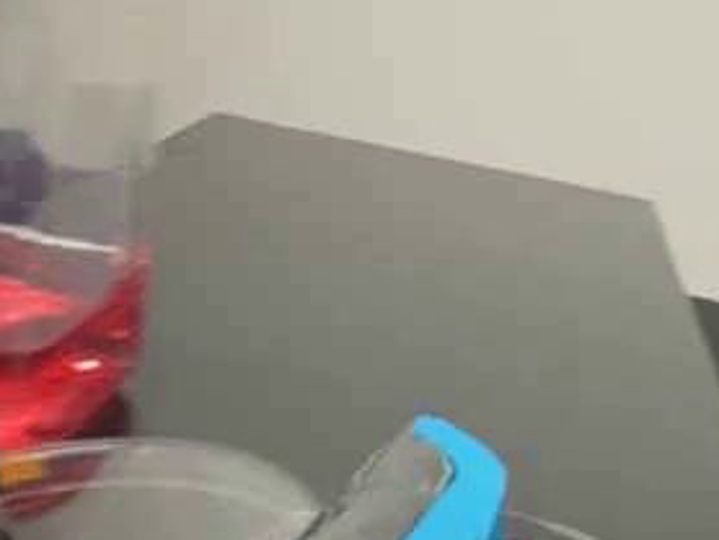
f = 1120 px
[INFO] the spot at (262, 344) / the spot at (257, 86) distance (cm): 57.5
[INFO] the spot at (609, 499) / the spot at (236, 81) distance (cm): 66.8
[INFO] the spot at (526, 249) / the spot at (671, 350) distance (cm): 11.4
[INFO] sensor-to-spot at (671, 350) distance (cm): 39.3
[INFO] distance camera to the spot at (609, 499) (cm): 27.7
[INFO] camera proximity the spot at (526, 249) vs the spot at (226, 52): spot at (526, 249)
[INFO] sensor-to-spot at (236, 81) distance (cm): 89.6
